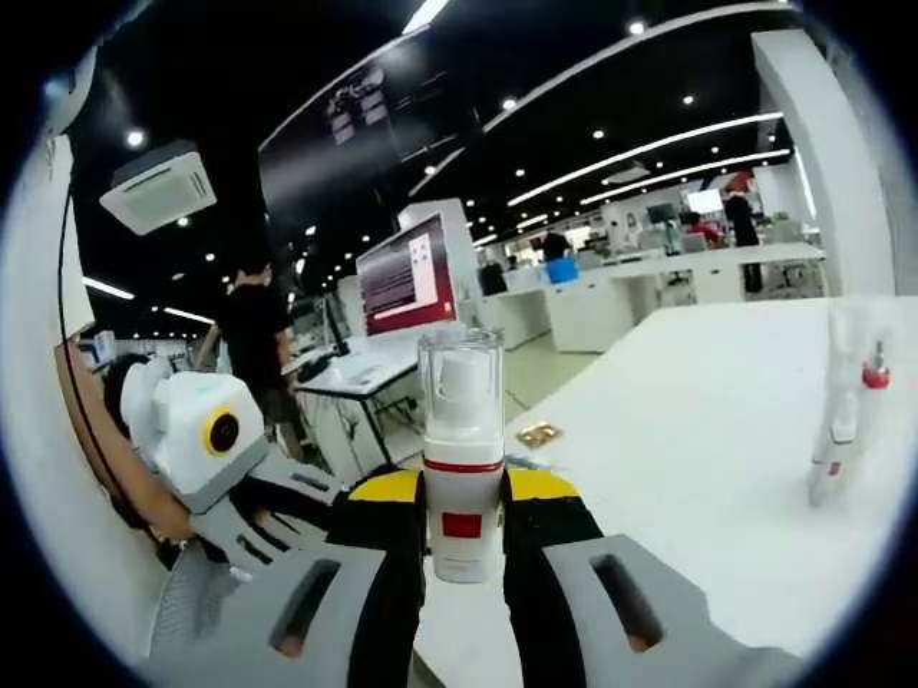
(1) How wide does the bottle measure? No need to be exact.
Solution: 3 cm
